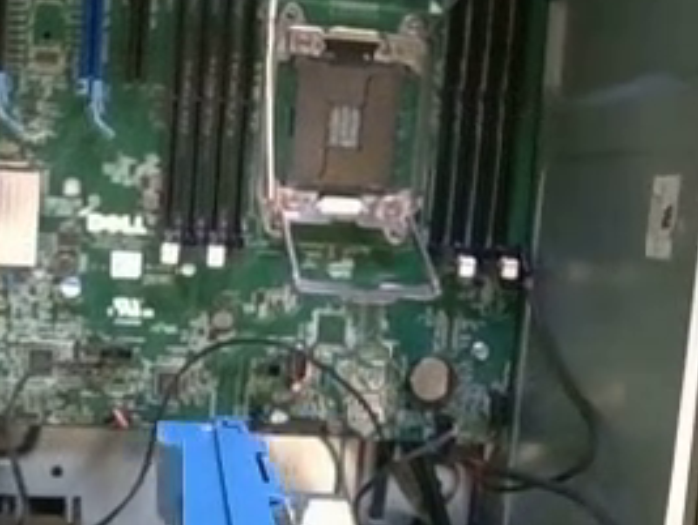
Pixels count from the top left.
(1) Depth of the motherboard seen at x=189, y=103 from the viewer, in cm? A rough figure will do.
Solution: 46
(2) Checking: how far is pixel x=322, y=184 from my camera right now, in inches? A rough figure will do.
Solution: 19
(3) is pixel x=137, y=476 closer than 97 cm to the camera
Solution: yes
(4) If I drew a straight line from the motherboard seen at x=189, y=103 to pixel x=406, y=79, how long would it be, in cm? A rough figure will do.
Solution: 10
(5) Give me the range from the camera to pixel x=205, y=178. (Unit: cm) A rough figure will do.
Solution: 47
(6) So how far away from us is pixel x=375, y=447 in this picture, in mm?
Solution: 515
